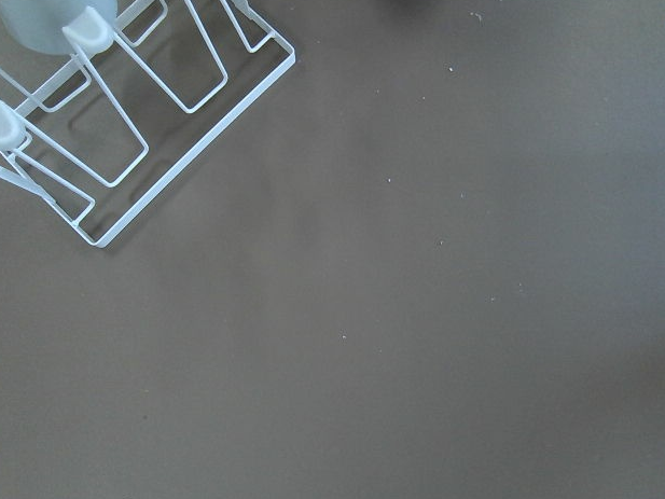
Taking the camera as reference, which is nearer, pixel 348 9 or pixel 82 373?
pixel 82 373

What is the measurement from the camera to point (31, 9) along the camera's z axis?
0.30 meters

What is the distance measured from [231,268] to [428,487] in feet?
0.74

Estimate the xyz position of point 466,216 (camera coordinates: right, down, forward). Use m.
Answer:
(0.109, -0.027, 0.409)

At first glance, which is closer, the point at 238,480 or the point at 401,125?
the point at 238,480

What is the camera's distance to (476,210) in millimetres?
410

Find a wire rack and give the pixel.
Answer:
(126, 112)

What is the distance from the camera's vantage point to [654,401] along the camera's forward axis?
1.273 ft

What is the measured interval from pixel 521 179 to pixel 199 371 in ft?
0.99

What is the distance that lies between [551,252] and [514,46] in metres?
0.18

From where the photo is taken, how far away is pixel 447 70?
0.43 m

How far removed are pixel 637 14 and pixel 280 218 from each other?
0.36m

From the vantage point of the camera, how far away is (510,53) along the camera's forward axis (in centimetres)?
43.1

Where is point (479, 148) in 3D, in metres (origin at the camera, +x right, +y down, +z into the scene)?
(0.122, -0.084, 0.418)

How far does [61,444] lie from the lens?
0.38m

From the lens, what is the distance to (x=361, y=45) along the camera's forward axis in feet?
1.41

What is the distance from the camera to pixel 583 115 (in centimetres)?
42.3

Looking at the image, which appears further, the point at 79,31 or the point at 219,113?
the point at 219,113
